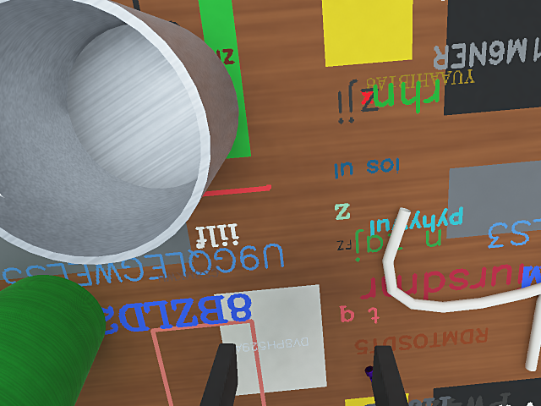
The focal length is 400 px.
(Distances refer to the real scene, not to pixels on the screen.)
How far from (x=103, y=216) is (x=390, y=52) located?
155 mm

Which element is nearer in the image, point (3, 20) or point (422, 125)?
point (3, 20)

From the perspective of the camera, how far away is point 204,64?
0.498ft

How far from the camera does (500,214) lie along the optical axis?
221mm

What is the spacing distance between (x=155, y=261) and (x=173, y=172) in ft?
0.189

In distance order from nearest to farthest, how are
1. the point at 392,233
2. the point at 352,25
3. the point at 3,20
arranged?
the point at 3,20, the point at 352,25, the point at 392,233

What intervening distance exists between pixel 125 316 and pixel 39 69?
0.147 meters

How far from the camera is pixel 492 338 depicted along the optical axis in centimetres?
25.0

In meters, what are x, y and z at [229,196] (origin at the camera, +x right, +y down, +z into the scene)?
(-0.022, -0.004, 0.223)

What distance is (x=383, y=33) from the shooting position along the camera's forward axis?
19.2cm

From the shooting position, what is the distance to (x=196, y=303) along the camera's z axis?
0.247 meters

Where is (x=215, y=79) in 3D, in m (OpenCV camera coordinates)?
(-0.022, -0.049, 0.159)

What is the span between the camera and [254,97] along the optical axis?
205mm

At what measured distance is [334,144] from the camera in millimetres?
211

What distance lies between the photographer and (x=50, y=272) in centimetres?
24.2

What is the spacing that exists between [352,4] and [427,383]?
240 millimetres

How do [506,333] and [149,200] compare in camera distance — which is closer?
[149,200]
